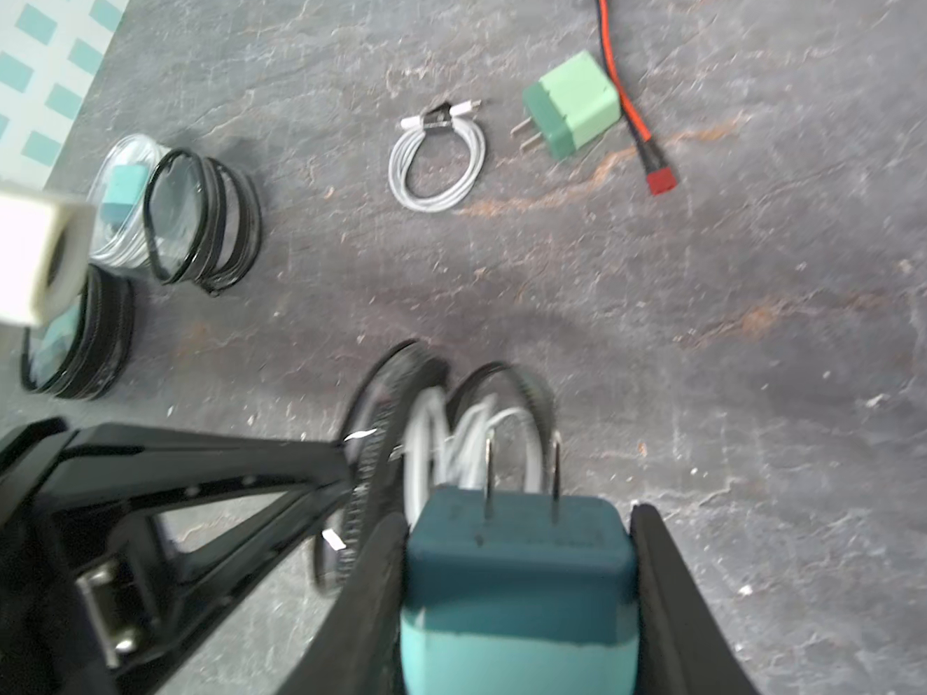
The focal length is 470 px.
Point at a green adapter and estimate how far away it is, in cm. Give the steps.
Pixel: (572, 101)
Opposite edges: (539, 78), (586, 143)
Span in pixels = sqrt((586 - 539)^2 + (143 - 78)^2) = 80 px
Actual span: about 4.5 cm
Distance = focal length * actual span / span in pixels = 470 * 4.5 / 80 = 26.4 cm
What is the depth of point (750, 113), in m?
0.258
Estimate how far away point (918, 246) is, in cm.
21.5
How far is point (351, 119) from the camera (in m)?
0.365
